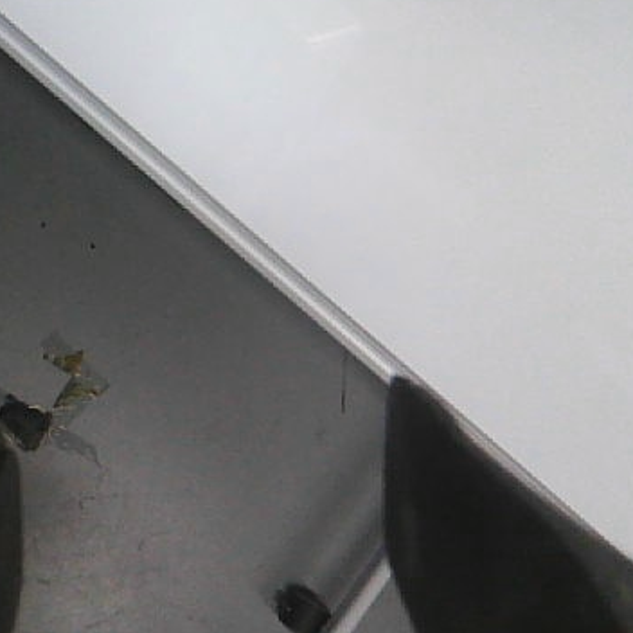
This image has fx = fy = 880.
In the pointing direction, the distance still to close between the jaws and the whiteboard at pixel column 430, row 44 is 10 in.
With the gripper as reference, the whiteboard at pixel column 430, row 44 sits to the right.
